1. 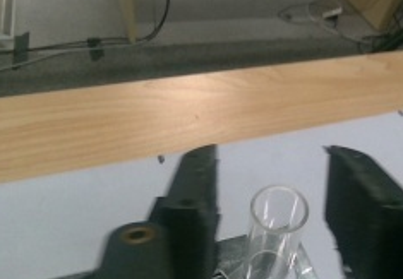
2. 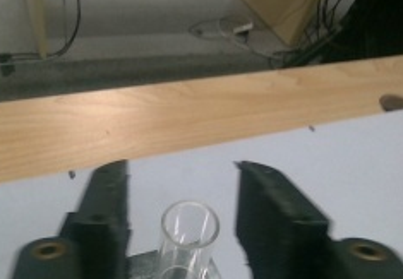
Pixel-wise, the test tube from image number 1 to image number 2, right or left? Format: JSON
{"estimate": "left"}
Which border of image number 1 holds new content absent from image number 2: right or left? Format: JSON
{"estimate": "left"}
